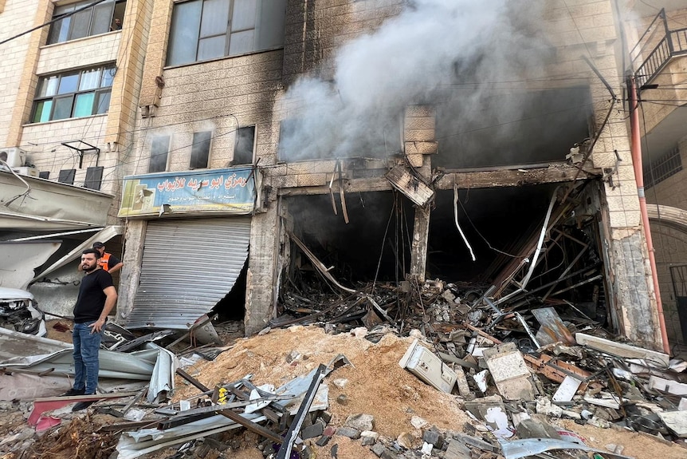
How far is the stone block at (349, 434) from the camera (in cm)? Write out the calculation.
Edge pixels: (336, 430), (360, 436)
True size ≈ 24.0 cm
Size in pixels = √((360 - 336)² + (436 - 430)²) = 25 px
Focal length ≈ 330 px
Distance from the camera = focal length × true size / size in pixels = 330 × 24.0 / 25 = 316.8 cm
